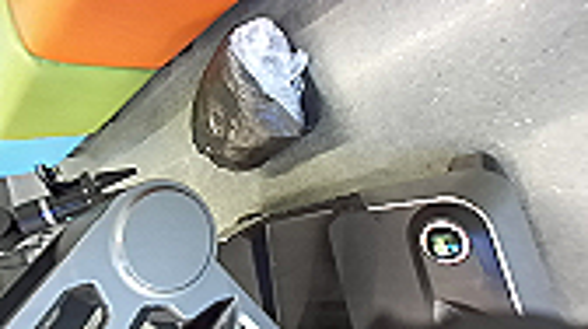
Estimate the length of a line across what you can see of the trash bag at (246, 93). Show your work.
Real size ≈ 24.9 cm
Opposite edges: (198, 91), (299, 97)
Apparent size = √((299 − 198)² + (97 − 91)²) = 101 px
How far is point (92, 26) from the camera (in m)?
0.714
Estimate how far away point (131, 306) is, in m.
0.267
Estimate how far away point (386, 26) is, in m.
0.676
